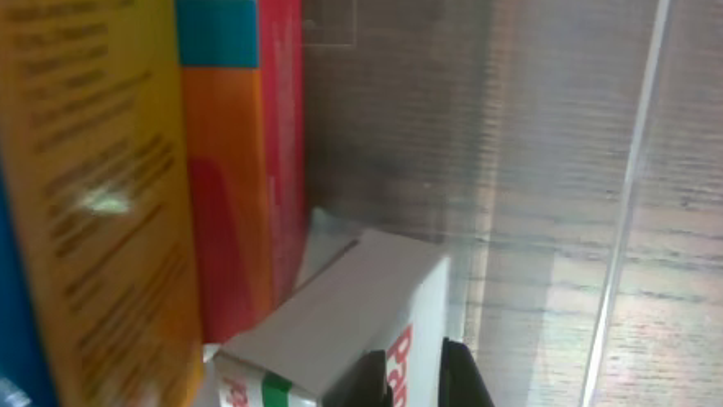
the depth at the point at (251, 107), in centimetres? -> 8.5 centimetres
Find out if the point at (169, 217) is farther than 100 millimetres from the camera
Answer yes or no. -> No
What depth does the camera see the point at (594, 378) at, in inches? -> 6.3 inches
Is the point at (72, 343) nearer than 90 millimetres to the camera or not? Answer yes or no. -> Yes
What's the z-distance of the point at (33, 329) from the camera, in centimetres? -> 5.4 centimetres
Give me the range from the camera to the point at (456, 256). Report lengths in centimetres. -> 14.4 centimetres
